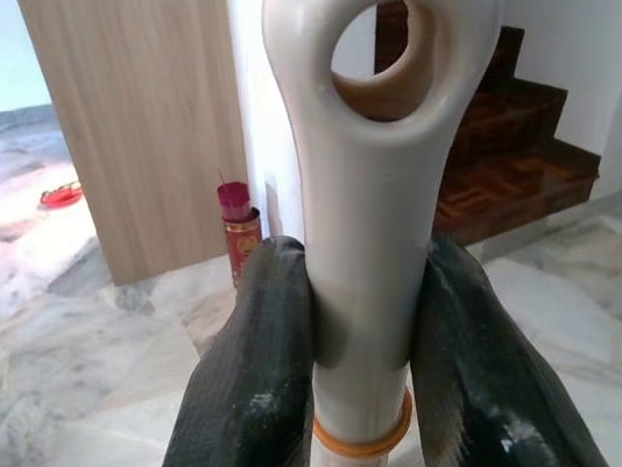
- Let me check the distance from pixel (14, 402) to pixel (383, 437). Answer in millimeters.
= 1186
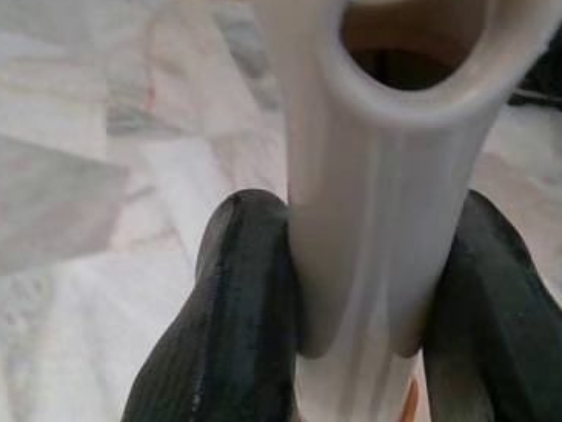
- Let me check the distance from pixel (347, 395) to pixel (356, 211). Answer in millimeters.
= 41
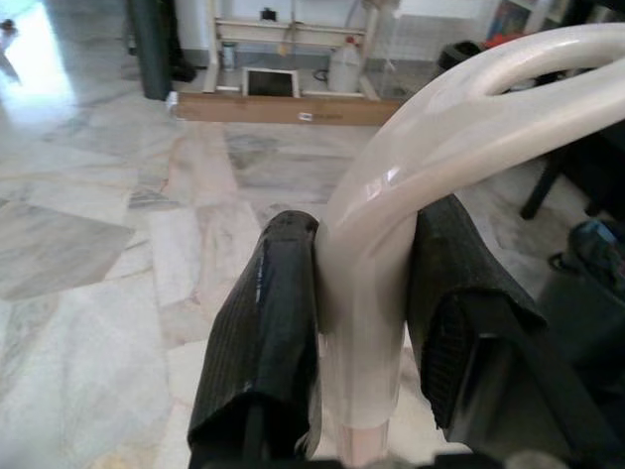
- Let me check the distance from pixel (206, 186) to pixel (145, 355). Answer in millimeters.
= 598
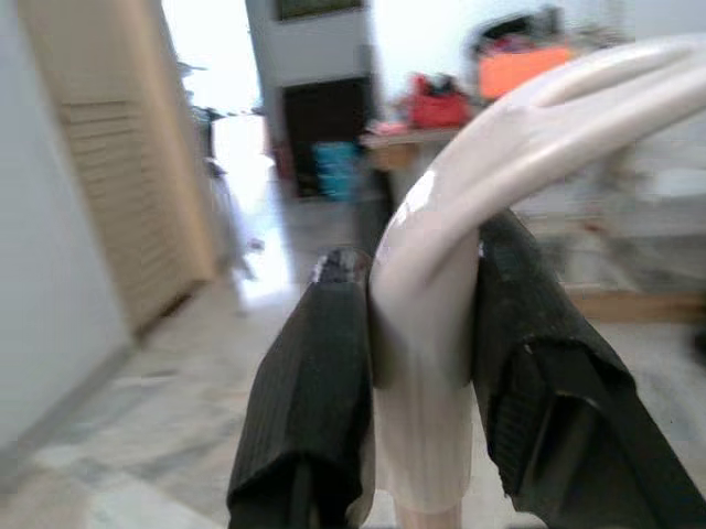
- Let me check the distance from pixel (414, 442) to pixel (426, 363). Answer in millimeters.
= 25
